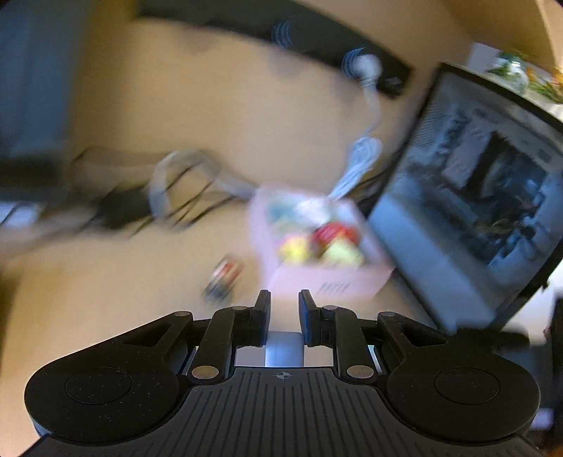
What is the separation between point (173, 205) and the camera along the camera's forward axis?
43.0 cm

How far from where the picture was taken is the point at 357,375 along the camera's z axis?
0.057 meters

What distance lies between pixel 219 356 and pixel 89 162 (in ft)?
1.341

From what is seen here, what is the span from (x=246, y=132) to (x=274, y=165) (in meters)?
0.088

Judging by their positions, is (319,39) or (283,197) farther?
(283,197)

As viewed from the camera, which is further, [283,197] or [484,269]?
[283,197]

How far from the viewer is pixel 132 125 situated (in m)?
0.322

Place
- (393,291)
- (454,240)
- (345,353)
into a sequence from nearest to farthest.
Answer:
(345,353), (454,240), (393,291)

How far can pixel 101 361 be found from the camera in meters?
0.055

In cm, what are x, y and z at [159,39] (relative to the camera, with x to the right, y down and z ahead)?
(-16.9, -26.4, 25.8)

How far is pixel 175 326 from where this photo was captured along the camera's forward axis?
81 mm

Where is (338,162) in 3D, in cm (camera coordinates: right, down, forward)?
(11.4, -14.5, 52.3)

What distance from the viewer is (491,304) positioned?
0.304 metres

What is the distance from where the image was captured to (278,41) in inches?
12.36

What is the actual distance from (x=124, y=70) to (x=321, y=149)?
377 mm

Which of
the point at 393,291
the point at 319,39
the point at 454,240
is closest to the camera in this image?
the point at 319,39

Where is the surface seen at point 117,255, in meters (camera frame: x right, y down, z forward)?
(-0.230, 0.031, 0.311)

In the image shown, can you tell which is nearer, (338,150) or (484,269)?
(484,269)

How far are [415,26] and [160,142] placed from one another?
0.524 meters

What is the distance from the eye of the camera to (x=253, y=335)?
0.096 meters

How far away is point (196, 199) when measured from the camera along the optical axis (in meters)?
0.454

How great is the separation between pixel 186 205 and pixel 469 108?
0.528 m

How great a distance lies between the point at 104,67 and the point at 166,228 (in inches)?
10.68
